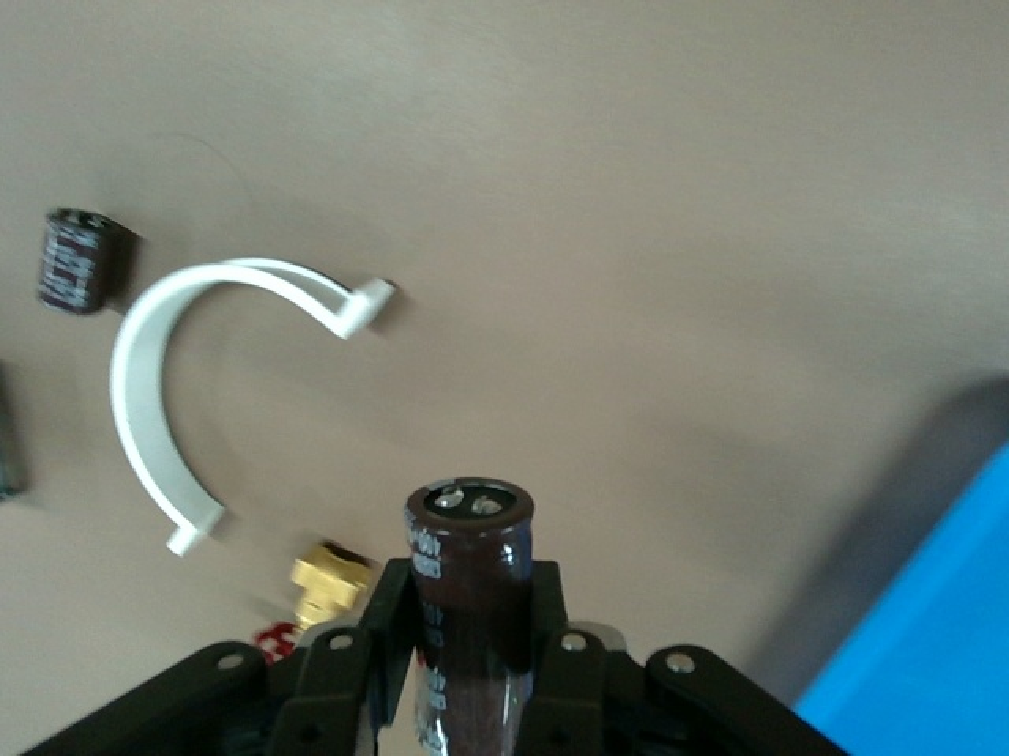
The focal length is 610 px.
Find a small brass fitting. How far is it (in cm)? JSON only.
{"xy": [330, 581], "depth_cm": 32.1}
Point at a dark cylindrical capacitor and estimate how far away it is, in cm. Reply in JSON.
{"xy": [465, 585], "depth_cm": 13.2}
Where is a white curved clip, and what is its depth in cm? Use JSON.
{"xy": [139, 380], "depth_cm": 32.2}
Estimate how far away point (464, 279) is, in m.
0.280
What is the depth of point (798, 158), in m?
0.236
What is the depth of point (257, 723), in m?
0.106
